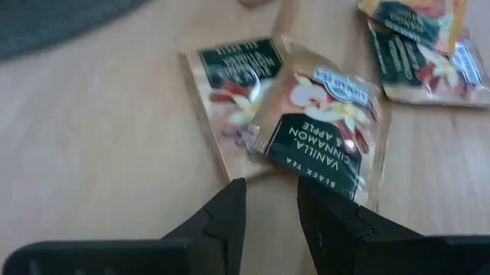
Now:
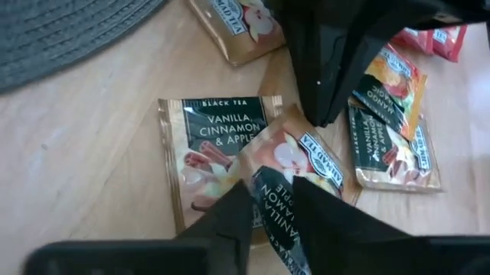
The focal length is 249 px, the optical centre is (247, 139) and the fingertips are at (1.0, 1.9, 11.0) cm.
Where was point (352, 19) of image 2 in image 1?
out of view
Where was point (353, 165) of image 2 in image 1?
[380, 82]
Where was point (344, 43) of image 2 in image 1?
out of view
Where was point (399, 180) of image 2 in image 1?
[439, 95]
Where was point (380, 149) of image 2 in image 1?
[412, 67]
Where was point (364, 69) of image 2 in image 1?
out of view
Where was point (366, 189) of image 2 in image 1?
[398, 104]
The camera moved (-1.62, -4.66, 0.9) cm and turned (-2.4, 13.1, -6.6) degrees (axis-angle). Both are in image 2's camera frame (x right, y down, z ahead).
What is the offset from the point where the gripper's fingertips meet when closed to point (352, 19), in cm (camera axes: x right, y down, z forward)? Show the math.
Match in image 1: out of view, so can't triangulate
Depth by eye ≈ 12.3 cm
Right of the camera = (x - centre x) × depth / focal length = (352 - 247) × 12.3 / 249 = 5.2 cm
Down from the camera = (y - centre y) × depth / focal length = (19 - 139) × 12.3 / 249 = -5.9 cm
Offset = (right, down, depth) - fingertips = (5.2, -5.9, 12.3) - (1.0, 1.9, 11.0) = (4.2, -7.8, 1.3) cm
Would closing now pinch that exact spot? no
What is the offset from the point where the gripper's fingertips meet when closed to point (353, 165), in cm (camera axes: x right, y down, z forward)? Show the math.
Match in image 1: (380, 82)
Lens distortion: small
Without the rotation = (380, 82) rotated by (2.4, -13.1, 6.6) degrees = (320, 88)
Parallax in y = 88 - 165 = -77 px
Pixels from centre = 88 - 139 = -51 px
Depth = (focal length × move down - pixels from centre × move ahead) / parallax = (249 × (-4.66) - (-51) × 0.9) / (-77) = (-1160.34 - (-45.9)) / (-77) = -1114.44 / (-77) = 14.5 cm
Right of the camera = (x - centre x) × depth / focal length = (353 - 247) × 14.5 / 249 = 6.2 cm
Down from the camera = (y - centre y) × depth / focal length = (165 - 139) × 14.5 / 249 = 1.5 cm
Offset = (right, down, depth) - fingertips = (6.2, 1.5, 14.5) - (1.0, 1.9, 11.0) = (5.2, -0.4, 3.5) cm
Would closing now pinch that exact spot? no
